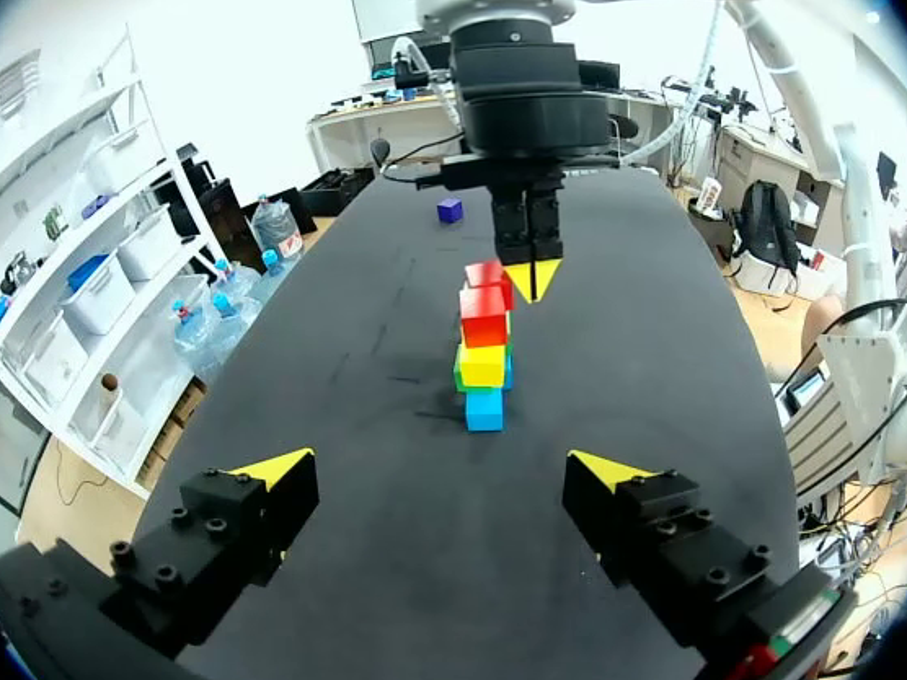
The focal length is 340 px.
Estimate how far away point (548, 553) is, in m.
0.208
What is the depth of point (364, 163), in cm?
311.3
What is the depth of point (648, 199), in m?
0.553
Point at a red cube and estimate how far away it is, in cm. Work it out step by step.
Location: (482, 305)
Edge pixels: (481, 288), (486, 346)
Size in the image = √((486 − 481)² + (346 − 288)²) = 58 px
Physical size ≈ 4.2 cm
Depth = focal length × physical size / size in the image = 340 × 4.2 / 58 = 24.6 cm
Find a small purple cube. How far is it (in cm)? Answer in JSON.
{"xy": [449, 209], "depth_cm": 54.1}
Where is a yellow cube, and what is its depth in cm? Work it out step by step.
Location: (482, 364)
Edge pixels: (459, 366), (504, 366)
Size in the image = 504 − 459 = 45 px
Physical size ≈ 3.3 cm
Depth = focal length × physical size / size in the image = 340 × 3.3 / 45 = 24.9 cm
